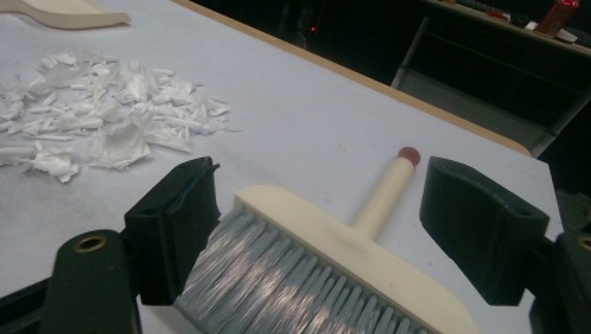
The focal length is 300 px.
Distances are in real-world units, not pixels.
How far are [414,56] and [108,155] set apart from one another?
5.347 feet

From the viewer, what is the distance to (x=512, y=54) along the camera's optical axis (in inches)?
54.27

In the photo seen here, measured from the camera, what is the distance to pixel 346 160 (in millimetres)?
295

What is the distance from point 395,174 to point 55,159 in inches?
10.64

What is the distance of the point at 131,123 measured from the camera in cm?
22.3

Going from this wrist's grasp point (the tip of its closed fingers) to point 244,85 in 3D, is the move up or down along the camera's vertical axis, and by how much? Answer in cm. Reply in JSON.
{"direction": "up", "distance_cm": 10.8}

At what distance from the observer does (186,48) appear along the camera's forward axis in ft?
1.352

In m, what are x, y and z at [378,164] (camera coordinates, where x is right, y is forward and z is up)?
(0.084, 0.303, 0.003)

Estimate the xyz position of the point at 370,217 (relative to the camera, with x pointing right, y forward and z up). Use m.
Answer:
(0.059, 0.237, -0.039)

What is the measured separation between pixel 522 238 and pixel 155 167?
0.226m

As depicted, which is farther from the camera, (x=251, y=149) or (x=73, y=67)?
(x=73, y=67)

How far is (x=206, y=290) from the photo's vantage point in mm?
166

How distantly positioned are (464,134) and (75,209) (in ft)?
1.413

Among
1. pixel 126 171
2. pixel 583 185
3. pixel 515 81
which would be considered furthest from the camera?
pixel 583 185

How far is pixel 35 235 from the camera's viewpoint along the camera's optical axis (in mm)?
168

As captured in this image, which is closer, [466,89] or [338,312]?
[338,312]

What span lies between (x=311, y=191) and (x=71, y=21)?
36.8 centimetres

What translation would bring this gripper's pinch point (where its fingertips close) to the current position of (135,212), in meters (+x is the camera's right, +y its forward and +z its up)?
(-0.044, -0.046, -0.002)

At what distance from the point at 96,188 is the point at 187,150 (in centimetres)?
7.2

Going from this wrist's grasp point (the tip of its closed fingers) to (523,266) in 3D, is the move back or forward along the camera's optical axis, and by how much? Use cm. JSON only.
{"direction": "back", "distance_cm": 4.3}

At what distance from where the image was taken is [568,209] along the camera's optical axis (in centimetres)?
166.1

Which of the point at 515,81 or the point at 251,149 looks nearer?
the point at 251,149

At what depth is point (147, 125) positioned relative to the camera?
0.265m

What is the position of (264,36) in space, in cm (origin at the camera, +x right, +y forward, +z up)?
(-5.8, 58.2, 25.3)

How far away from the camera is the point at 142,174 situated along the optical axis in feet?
0.724

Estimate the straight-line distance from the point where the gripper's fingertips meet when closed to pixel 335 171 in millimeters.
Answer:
168

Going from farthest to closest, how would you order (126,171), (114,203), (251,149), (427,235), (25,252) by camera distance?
(251,149) → (427,235) → (126,171) → (114,203) → (25,252)
